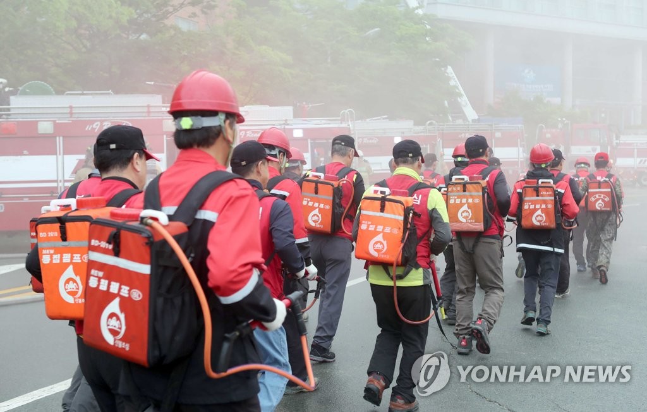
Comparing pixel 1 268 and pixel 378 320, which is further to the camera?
pixel 1 268

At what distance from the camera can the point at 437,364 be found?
5938 millimetres

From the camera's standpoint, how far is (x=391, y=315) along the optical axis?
4.89 metres

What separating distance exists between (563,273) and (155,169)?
788 cm

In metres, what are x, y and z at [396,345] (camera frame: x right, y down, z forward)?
(0.53, 1.02, 4.93)

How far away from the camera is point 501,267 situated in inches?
256

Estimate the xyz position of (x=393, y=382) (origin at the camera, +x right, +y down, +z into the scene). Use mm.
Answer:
(580, 1468, 5613)

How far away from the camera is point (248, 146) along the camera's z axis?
4.46m

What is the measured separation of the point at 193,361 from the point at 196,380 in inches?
2.8

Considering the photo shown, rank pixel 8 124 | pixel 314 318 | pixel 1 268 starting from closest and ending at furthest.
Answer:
pixel 314 318
pixel 1 268
pixel 8 124

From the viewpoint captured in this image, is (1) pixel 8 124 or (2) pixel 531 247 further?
(1) pixel 8 124

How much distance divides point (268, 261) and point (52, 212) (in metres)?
1.56

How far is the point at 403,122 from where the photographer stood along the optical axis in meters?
22.4

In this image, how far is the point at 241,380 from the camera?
2459mm

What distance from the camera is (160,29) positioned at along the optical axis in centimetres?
2250

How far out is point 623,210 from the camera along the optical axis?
2255 cm

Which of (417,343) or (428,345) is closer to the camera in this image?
(417,343)

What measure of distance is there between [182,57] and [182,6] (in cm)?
206

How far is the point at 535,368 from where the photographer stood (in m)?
5.85

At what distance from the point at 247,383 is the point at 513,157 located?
83.4ft

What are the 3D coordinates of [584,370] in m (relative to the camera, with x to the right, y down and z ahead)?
(2.22, 1.40, 5.76)

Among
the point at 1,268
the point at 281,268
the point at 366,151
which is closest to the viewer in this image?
the point at 281,268

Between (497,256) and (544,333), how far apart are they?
1082 mm
